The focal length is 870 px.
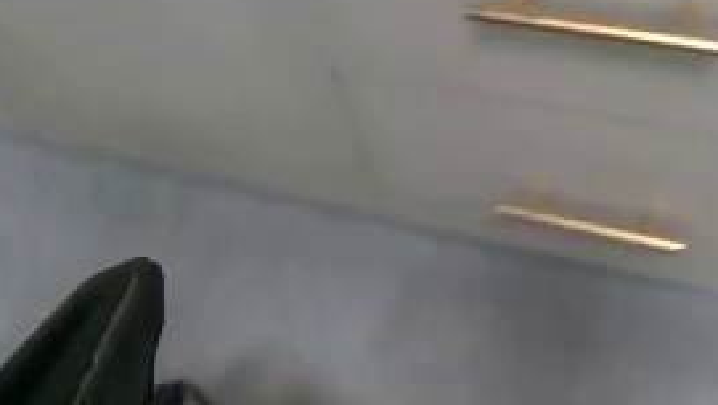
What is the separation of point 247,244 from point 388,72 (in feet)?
1.329

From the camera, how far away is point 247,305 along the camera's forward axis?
3.078ft

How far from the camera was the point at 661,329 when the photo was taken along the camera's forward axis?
2.655 ft

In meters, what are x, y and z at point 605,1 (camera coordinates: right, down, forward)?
(0.135, -0.110, 0.483)

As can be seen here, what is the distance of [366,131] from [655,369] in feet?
1.179

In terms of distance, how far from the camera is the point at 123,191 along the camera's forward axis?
104.7cm

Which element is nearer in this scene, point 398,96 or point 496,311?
point 398,96

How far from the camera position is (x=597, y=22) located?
50.0 cm

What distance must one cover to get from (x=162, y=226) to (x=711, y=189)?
2.061 ft

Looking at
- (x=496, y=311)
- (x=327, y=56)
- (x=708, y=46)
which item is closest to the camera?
(x=708, y=46)

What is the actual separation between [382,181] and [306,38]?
0.590 feet

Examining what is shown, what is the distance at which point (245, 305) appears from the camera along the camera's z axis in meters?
0.938

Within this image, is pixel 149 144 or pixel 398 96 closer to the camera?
pixel 398 96

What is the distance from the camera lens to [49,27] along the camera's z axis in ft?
2.490

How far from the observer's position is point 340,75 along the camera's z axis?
647mm

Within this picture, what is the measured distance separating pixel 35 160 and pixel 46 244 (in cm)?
12.3

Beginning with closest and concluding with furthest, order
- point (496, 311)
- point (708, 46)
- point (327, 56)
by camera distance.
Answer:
point (708, 46) < point (327, 56) < point (496, 311)

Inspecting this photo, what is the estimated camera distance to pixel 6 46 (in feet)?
2.696

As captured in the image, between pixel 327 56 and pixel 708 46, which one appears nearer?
pixel 708 46

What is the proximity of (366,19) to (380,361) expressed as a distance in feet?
1.324

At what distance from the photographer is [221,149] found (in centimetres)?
84.0

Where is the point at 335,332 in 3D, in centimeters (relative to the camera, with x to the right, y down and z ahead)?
(-2.5, 13.5, 89.8)

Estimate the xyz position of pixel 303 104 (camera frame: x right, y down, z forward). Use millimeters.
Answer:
(-43, -75, 705)
